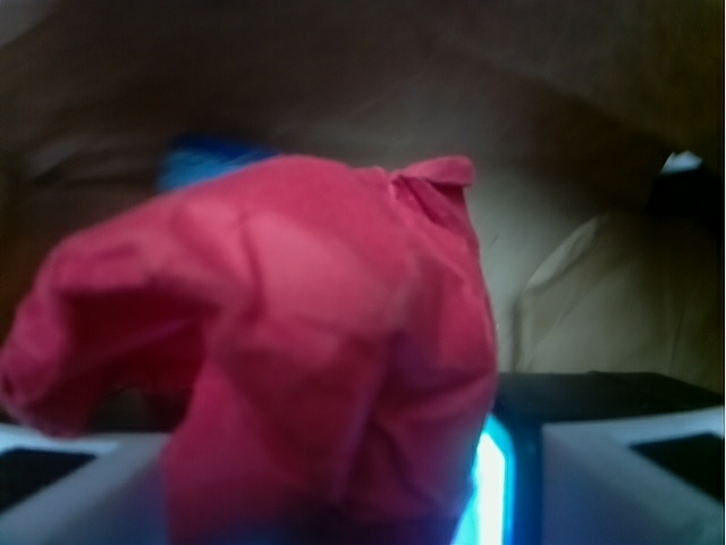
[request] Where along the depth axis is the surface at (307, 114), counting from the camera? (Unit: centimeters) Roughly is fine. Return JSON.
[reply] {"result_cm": 13}
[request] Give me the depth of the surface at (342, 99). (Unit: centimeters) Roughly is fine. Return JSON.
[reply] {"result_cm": 12}
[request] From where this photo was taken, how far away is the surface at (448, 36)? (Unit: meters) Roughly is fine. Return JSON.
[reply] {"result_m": 0.10}
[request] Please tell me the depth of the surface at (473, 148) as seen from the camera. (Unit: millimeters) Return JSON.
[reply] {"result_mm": 129}
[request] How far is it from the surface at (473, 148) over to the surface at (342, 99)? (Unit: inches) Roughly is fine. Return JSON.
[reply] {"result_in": 2}
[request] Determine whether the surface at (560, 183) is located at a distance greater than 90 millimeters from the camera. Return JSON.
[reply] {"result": true}
